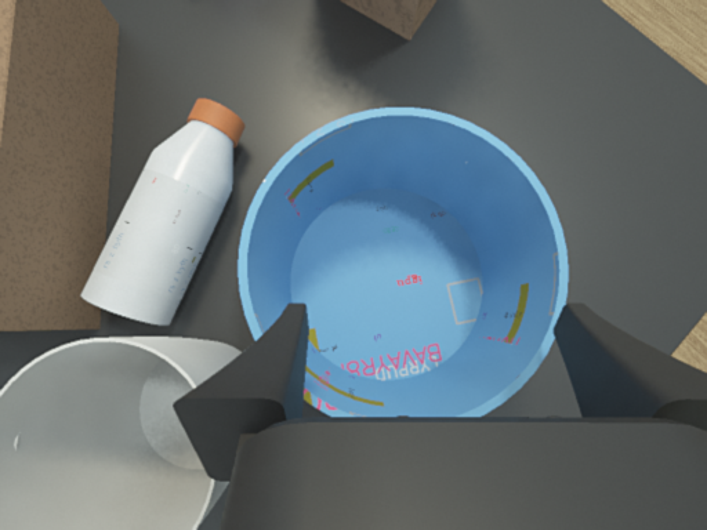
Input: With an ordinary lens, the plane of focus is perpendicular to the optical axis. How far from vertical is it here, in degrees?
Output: 82
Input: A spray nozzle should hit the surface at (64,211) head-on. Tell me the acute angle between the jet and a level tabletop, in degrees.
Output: 0
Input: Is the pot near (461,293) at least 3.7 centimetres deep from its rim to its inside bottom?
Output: yep
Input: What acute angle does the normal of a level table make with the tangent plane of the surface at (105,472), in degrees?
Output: 3
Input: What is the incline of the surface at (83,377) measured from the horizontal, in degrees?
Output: 88
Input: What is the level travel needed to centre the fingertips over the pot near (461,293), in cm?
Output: 2.5
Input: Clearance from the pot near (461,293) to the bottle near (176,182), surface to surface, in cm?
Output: 4.0
